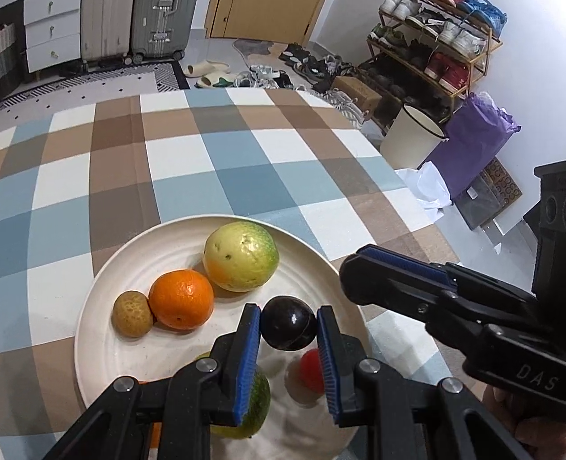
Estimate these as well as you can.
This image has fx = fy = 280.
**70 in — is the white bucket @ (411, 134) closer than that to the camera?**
yes

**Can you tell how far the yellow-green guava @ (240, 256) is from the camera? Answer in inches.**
Around 6.5 in.

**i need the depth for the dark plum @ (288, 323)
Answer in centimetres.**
About 11.4 cm.

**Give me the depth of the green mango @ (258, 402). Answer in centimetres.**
Estimated at 12.0 cm.

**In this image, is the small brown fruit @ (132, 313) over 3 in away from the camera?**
yes

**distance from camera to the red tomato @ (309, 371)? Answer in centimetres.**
Estimated at 15.7 cm.

